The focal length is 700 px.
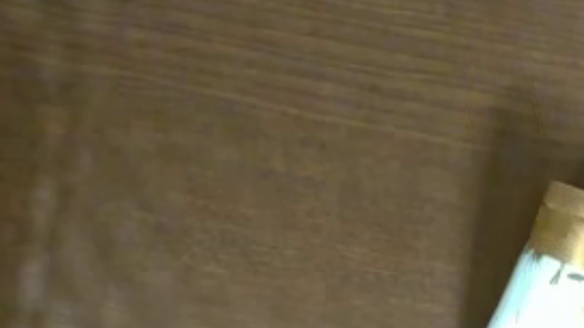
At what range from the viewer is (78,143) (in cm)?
33.0

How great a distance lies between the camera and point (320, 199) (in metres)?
0.311

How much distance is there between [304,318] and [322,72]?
4.29 inches

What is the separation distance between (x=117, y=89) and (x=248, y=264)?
0.325 ft

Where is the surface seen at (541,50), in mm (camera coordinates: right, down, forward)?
(106, -47, 296)

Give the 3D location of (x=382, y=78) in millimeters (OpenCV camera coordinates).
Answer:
(40, -36, 307)

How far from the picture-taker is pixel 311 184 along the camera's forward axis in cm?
31.1

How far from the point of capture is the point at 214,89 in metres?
0.320

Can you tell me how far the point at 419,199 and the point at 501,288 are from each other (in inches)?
2.06

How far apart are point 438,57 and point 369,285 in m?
0.103

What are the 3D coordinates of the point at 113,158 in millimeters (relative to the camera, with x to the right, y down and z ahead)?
(-81, -2, 327)

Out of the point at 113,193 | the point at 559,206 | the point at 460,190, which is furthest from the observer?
the point at 113,193

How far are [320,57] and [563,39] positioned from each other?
103 millimetres

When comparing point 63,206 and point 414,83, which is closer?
point 414,83

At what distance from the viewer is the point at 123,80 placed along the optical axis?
32.7 centimetres

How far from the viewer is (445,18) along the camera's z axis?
0.304 meters

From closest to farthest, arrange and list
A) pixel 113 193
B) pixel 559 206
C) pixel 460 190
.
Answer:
pixel 559 206 < pixel 460 190 < pixel 113 193

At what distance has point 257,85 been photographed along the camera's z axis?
31.7cm

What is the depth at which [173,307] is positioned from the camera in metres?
0.321

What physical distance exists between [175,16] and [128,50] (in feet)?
0.087

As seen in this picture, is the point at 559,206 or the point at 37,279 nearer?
the point at 559,206

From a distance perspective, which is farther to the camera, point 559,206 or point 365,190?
point 365,190

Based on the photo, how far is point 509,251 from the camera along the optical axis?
296 millimetres
